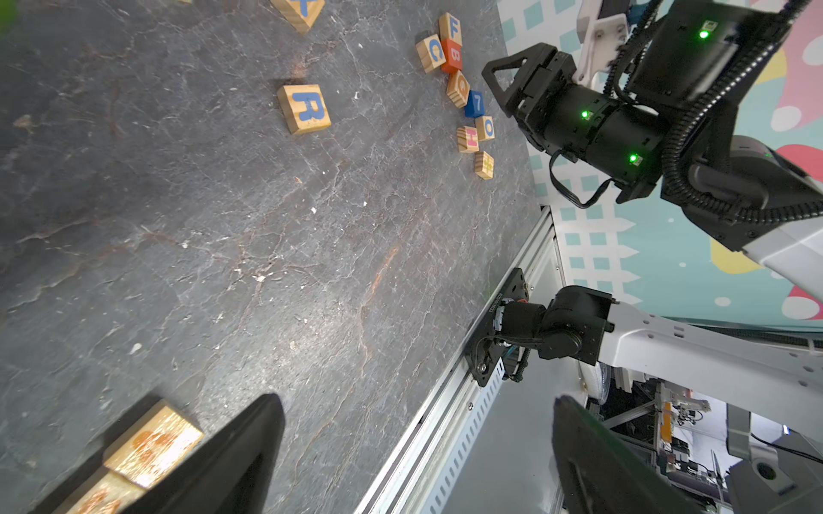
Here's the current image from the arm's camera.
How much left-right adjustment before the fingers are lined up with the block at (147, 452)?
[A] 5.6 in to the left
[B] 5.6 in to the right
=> [A]
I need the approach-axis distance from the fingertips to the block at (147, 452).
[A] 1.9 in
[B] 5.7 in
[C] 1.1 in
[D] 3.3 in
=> [C]
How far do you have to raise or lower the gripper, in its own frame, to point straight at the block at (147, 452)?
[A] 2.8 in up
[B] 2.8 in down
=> [B]
